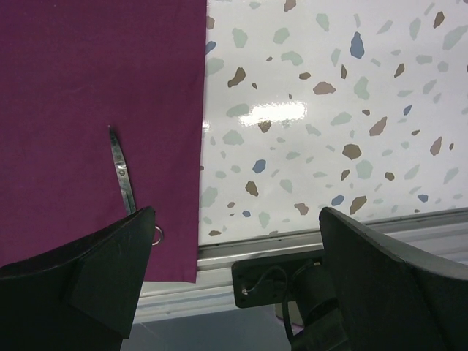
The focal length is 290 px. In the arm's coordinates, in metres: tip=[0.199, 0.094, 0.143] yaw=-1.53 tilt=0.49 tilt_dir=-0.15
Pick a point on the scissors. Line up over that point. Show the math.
Scissors: at (119, 161)
Spot straight below the gripper: (224, 143)
Gap right in the image ≈ -0.098 m
Gap up in the image ≈ -0.013 m
Image right, in the arm's axes = (cos(yaw), sin(yaw)) = (cos(-1.53), sin(-1.53)) = (0.041, -0.999)
Image up, in the arm's axes = (-sin(yaw), cos(yaw)) = (0.999, 0.041)
Move = gap right × image right + gap up × image up = -0.098 × (0.041, -0.999) + (-0.013) × (0.999, 0.041) = (-0.017, 0.097) m
Goal = tip + move = (0.199, 0.094) + (-0.017, 0.097) = (0.182, 0.191) m
Distance to move = √((-0.017)² + 0.097²) = 0.098 m
Lined up before the move (within 0.02 m)? 0.098 ≥ 0.02, so no
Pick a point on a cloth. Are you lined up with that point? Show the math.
Cloth: at (88, 65)
Spot straight below the gripper: (224, 143)
Gap right in the image ≈ -0.108 m
Gap up in the image ≈ 0.070 m
Image right, in the arm's axes = (cos(yaw), sin(yaw)) = (cos(-1.53), sin(-1.53)) = (0.041, -0.999)
Image up, in the arm's axes = (-sin(yaw), cos(yaw)) = (0.999, 0.041)
Move = gap right × image right + gap up × image up = -0.108 × (0.041, -0.999) + 0.070 × (0.999, 0.041) = (0.066, 0.111) m
Goal = tip + move = (0.199, 0.094) + (0.066, 0.111) = (0.265, 0.205) m
Distance to move = √(0.066² + 0.111²) = 0.129 m
Lined up (within 0.02 m)? 0.129 ≥ 0.02, so no
